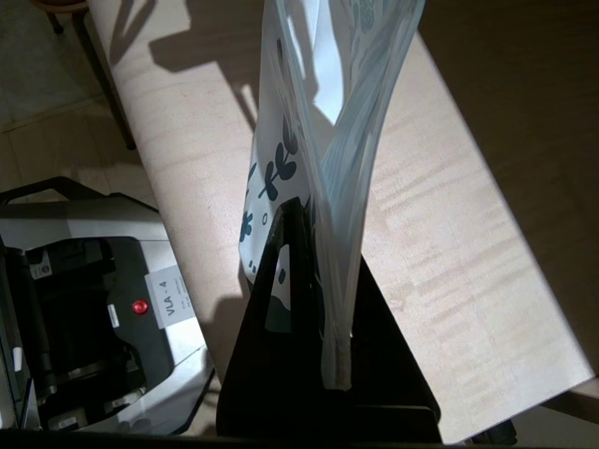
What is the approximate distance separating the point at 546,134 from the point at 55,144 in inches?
45.45

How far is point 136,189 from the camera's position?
1.051 metres

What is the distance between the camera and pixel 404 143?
27.4cm

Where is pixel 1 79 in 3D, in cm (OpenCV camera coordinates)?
(-86.4, -42.1, 109.5)

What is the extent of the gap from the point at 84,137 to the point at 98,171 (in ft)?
0.364

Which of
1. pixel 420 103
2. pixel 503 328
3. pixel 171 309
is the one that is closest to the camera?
pixel 503 328

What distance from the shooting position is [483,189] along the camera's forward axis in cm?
27.4

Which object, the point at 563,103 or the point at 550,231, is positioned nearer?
the point at 550,231

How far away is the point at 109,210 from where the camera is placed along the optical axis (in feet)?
2.514

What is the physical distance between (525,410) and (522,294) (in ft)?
0.227

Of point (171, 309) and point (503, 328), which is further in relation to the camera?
point (171, 309)

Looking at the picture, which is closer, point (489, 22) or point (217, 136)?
point (217, 136)

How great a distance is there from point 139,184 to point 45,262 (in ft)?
1.172

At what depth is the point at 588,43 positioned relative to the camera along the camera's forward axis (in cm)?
31.1

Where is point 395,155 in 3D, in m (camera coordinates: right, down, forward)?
(0.063, -0.046, 0.271)

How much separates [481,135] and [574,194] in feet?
0.243

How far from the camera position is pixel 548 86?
0.980ft

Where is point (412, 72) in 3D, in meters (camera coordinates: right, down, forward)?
(0.079, -0.107, 0.287)

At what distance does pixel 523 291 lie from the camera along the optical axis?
0.263m

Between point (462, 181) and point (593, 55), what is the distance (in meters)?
0.150

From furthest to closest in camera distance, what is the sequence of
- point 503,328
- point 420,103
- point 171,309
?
1. point 171,309
2. point 420,103
3. point 503,328

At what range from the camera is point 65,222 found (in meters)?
0.750

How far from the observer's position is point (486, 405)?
0.802 feet
